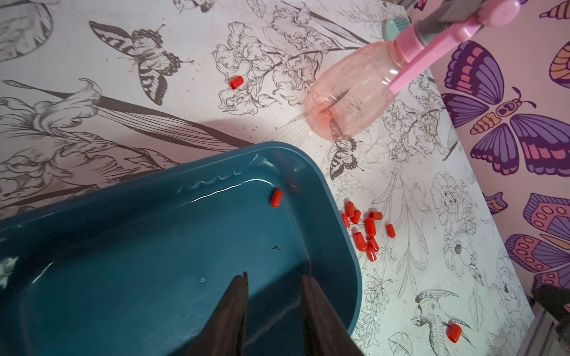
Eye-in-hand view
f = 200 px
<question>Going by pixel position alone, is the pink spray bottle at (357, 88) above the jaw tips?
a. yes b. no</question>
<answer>a</answer>
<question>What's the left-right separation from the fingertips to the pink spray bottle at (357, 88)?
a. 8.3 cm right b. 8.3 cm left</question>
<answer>a</answer>
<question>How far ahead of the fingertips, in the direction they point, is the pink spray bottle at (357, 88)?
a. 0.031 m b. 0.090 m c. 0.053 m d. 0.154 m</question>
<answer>d</answer>
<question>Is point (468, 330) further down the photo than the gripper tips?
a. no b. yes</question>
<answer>b</answer>
